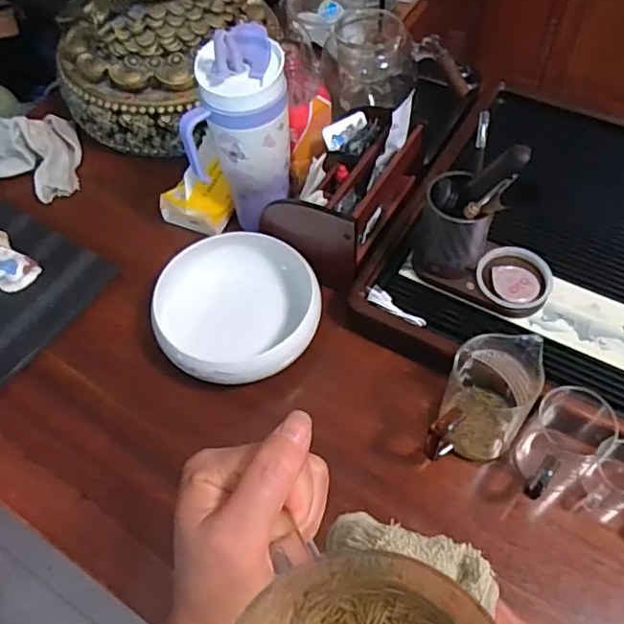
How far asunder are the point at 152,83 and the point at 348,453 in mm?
609

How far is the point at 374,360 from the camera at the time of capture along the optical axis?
0.676 meters

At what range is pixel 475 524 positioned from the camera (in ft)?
1.873

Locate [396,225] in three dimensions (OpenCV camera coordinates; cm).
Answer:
(11.1, -11.3, 75.1)

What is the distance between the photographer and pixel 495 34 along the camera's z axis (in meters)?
2.032

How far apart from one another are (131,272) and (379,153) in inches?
14.27

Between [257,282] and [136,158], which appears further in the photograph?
[136,158]

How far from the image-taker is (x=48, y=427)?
25.67 inches

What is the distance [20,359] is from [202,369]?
9.36 inches

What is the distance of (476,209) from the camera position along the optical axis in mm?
585

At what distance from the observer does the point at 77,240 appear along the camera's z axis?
82.2cm

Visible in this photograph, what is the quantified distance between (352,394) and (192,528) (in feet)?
1.462

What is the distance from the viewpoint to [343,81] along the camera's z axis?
0.862 metres

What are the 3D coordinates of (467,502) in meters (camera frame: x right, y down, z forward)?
(0.158, 0.193, 0.584)

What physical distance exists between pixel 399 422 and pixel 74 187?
24.03 inches

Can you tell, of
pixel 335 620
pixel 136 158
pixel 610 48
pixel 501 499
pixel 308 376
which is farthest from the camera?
pixel 610 48

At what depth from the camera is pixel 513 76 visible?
6.950 feet

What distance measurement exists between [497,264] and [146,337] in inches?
16.89

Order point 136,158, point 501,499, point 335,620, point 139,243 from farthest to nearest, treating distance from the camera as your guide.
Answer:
point 136,158 → point 139,243 → point 501,499 → point 335,620

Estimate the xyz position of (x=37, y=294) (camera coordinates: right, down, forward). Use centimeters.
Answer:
(-35.7, -2.3, 75.4)

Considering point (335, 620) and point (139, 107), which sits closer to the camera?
point (335, 620)

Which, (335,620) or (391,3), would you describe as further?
(391,3)

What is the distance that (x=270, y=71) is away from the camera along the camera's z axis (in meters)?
0.631
